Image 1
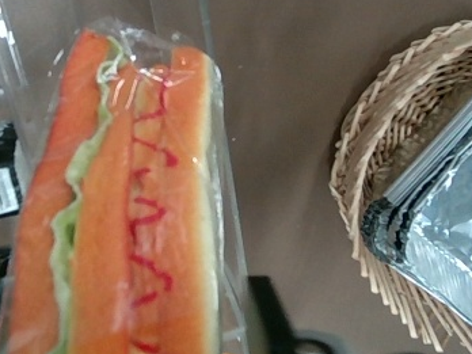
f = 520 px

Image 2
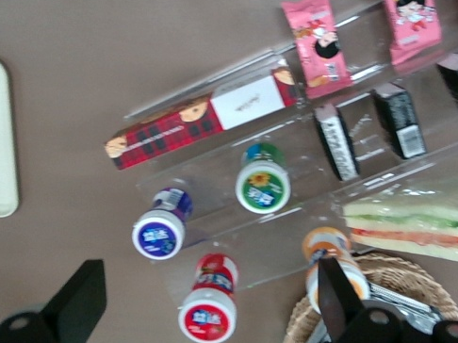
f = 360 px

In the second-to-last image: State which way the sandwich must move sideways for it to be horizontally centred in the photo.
right
